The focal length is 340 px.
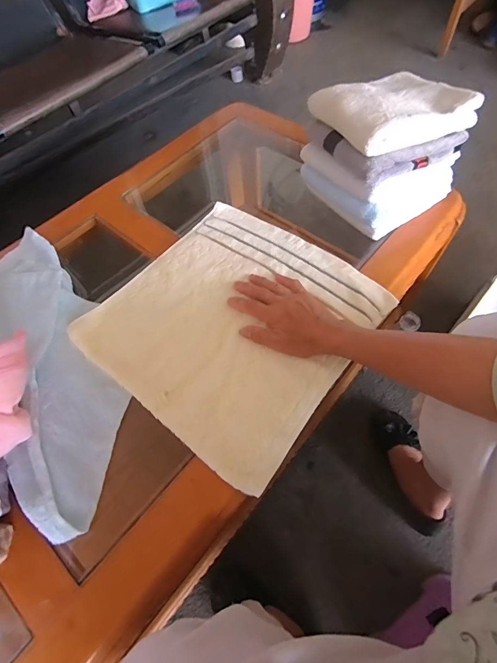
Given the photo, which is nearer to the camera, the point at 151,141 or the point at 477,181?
the point at 477,181

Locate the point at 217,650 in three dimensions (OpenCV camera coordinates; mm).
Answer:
(-29, 295, 317)

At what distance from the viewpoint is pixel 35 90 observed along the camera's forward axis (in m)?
1.039

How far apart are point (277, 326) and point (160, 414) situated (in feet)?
0.608

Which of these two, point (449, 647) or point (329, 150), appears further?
point (329, 150)

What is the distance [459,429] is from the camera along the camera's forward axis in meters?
0.407

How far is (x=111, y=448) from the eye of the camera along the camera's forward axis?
16.36 inches

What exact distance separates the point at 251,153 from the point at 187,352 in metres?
0.681

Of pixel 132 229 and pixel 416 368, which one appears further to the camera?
pixel 132 229

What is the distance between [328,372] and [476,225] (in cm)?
97.0

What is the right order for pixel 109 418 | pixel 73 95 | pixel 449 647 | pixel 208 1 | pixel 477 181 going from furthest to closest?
pixel 208 1 → pixel 477 181 → pixel 73 95 → pixel 109 418 → pixel 449 647

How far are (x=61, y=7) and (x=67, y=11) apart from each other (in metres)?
0.021

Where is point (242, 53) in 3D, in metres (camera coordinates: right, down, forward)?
(-0.025, -1.206, 1.492)

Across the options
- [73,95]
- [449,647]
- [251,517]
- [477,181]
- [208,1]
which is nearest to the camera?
[449,647]

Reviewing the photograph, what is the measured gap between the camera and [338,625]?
604mm

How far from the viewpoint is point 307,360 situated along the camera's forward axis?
44.6 centimetres

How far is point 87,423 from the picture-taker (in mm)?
424

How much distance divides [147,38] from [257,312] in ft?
3.626

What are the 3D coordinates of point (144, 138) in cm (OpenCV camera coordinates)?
(-41.4, -76.6, 136.0)

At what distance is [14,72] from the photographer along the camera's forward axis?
3.607 ft

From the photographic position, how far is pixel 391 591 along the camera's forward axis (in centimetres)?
62.1

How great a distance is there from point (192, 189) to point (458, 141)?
0.858m

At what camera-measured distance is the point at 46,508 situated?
361mm
